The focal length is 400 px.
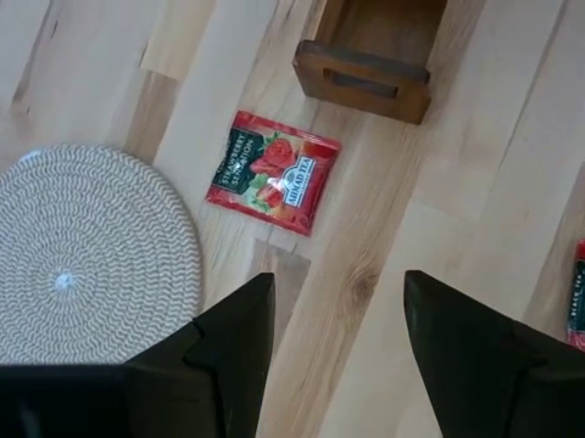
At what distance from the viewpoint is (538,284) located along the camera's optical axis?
23.0 centimetres

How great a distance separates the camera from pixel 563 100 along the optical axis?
0.234 meters

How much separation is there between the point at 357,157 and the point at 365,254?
63 millimetres

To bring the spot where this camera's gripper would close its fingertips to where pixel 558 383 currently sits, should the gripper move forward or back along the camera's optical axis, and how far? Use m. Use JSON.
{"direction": "back", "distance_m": 0.060}

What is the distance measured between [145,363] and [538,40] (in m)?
0.283

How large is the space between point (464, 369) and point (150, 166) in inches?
10.13

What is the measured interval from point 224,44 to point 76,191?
0.486 ft

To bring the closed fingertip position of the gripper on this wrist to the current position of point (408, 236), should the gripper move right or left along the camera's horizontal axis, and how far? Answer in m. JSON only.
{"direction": "right", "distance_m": 0.059}

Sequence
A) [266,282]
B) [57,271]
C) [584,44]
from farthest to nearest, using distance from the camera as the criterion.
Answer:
[57,271] > [584,44] > [266,282]

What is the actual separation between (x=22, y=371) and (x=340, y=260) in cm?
22.4

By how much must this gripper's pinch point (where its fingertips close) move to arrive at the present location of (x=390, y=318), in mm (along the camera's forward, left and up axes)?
(136, -48, -42)

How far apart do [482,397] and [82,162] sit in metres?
0.293

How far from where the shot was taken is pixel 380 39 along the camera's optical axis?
0.834ft

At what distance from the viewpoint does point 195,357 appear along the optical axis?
6.3cm

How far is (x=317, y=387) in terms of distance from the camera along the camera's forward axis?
251 mm

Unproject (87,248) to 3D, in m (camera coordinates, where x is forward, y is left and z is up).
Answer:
(0.280, 0.144, -0.021)

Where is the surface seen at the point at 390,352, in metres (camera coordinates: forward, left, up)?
(0.244, -0.061, -0.083)

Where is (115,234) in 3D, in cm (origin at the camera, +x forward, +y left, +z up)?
(27.7, 12.3, -1.1)

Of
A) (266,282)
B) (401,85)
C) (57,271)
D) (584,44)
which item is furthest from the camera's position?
(57,271)

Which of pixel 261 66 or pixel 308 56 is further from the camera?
pixel 261 66

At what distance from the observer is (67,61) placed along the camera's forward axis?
302 mm

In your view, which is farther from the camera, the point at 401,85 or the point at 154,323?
the point at 154,323

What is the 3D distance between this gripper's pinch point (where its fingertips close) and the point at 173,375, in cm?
6.9

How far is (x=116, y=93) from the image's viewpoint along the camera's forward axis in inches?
11.51

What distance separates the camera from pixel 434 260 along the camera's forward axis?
0.794 feet

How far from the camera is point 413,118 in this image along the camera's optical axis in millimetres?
240

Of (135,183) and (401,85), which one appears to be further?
(135,183)
